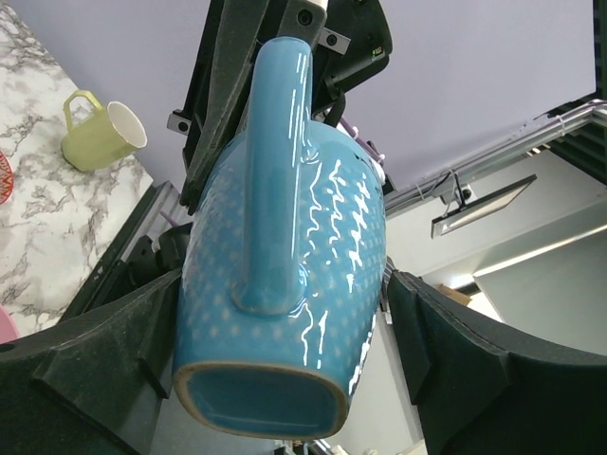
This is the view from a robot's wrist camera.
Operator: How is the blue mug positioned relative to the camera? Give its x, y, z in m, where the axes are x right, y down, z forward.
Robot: (-0.005, 0.007, 0.096)
